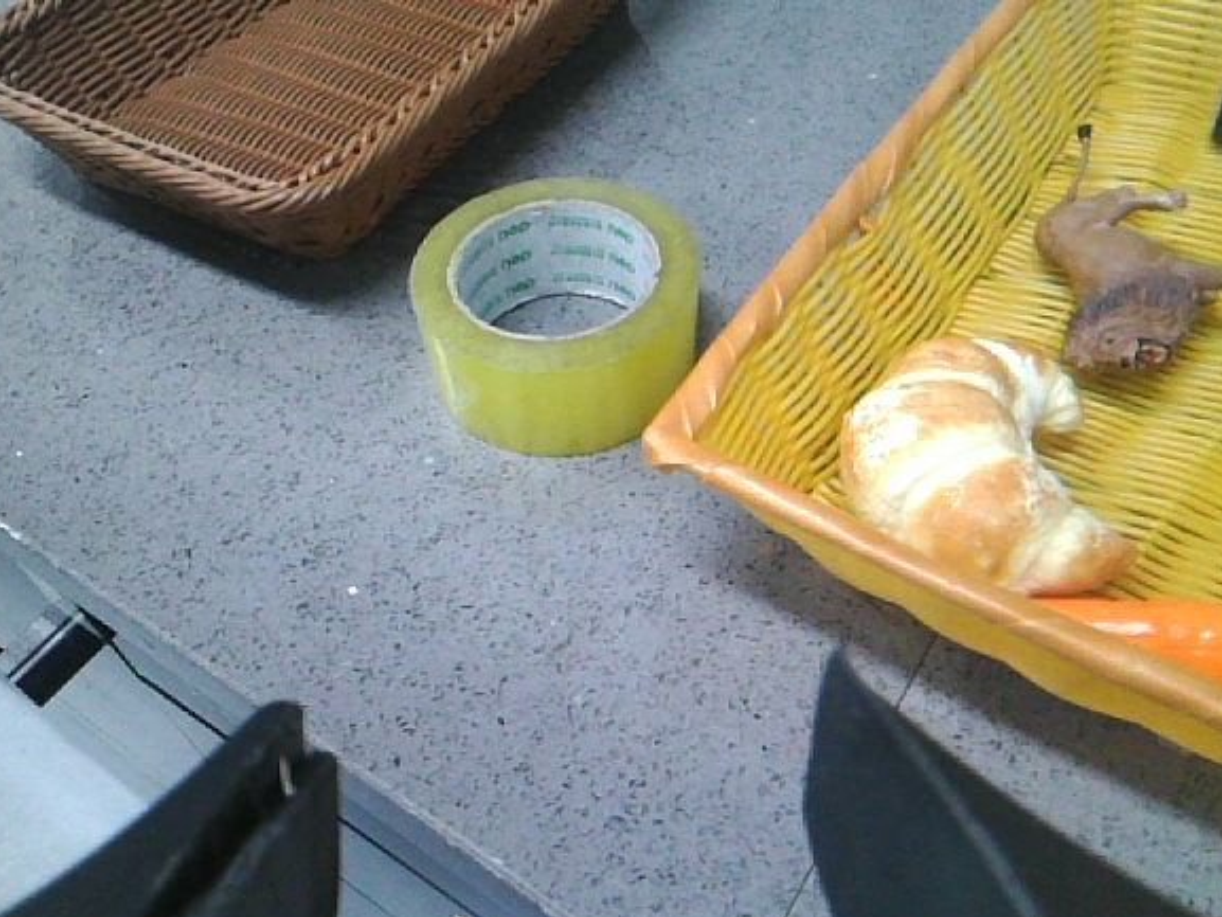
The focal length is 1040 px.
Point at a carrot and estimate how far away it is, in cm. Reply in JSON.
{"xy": [1182, 630], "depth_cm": 29.2}
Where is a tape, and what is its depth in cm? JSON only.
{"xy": [572, 392], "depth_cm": 37.4}
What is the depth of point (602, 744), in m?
0.327
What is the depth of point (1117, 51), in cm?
49.0
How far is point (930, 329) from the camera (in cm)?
40.7
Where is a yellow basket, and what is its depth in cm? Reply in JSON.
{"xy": [920, 253], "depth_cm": 40.5}
